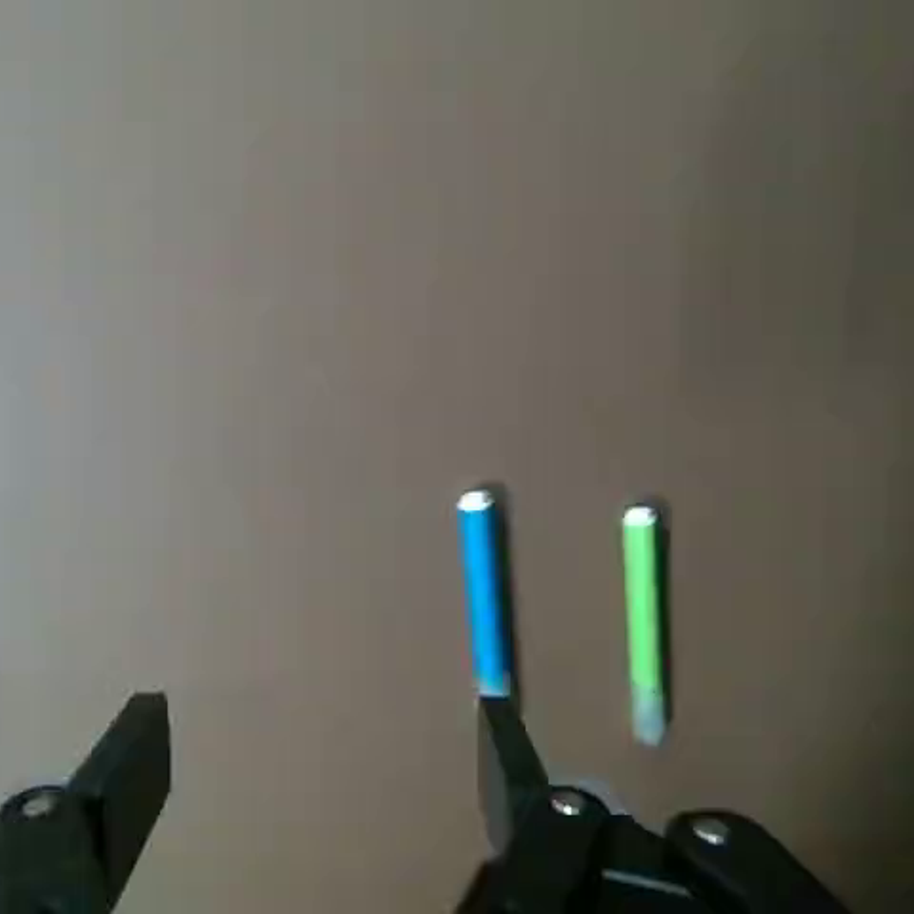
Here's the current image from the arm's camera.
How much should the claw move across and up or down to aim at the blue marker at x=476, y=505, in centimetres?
The gripper is lined up with the blue marker at x=476, y=505 once it moves 6.0 centimeters to the right and 0.9 centimeters up.
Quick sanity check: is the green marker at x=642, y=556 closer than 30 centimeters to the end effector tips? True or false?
true
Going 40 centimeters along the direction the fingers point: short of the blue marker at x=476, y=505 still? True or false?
false
